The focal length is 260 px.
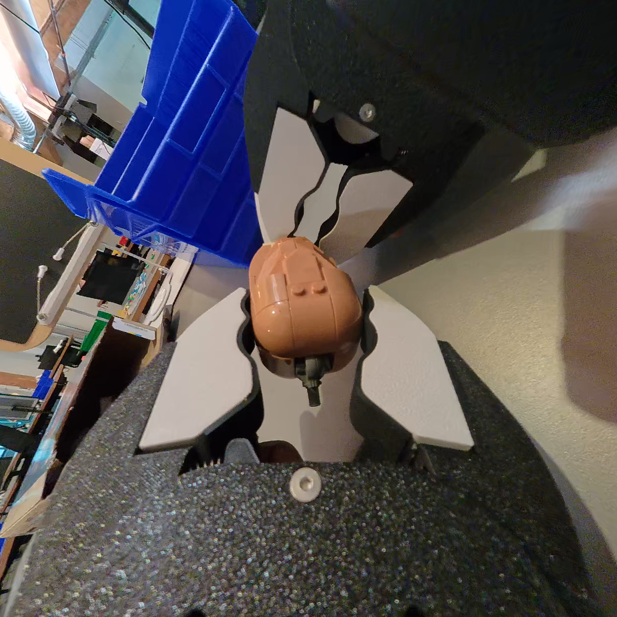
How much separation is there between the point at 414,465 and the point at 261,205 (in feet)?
0.421

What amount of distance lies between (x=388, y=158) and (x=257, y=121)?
2.26 inches

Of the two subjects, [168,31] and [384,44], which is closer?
[384,44]

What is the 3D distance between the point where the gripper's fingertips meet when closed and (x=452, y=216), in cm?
9.3

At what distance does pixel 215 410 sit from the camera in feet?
0.222

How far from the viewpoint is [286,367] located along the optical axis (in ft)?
0.350

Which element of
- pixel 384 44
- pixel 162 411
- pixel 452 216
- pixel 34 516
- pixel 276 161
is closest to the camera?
pixel 384 44

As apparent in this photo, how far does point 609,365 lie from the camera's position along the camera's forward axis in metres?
0.085

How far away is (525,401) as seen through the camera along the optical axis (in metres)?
0.096

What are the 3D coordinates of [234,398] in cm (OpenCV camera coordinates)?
(-2.0, 2.5, 7.1)

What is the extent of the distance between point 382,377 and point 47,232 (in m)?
0.653

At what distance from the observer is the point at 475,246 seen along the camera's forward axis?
0.131m

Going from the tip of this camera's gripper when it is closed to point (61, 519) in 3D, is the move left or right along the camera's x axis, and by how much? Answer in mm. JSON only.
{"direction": "left", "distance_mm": 45}

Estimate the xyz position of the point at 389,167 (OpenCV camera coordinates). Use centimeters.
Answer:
(3.6, -6.1, 11.3)

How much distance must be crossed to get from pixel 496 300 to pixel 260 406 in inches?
4.32

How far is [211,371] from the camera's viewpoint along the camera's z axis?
7.9 cm

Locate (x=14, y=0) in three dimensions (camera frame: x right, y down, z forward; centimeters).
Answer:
(-307.8, -323.0, 271.5)

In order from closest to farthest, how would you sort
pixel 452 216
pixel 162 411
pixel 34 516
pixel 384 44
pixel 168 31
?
pixel 384 44 → pixel 162 411 → pixel 452 216 → pixel 168 31 → pixel 34 516

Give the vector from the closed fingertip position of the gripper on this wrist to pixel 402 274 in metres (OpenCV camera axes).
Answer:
(0.057, -0.011, 0.011)

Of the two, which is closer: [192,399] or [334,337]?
[192,399]

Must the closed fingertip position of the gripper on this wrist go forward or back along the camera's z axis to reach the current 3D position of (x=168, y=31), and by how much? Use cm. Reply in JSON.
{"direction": "forward", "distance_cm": 13.4}

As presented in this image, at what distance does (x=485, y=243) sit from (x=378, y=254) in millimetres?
62

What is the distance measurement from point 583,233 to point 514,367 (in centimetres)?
5.9

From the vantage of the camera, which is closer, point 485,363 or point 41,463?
point 485,363

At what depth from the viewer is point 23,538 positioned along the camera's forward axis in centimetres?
172.7

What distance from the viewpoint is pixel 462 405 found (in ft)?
0.225

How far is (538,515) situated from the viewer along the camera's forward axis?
49 mm
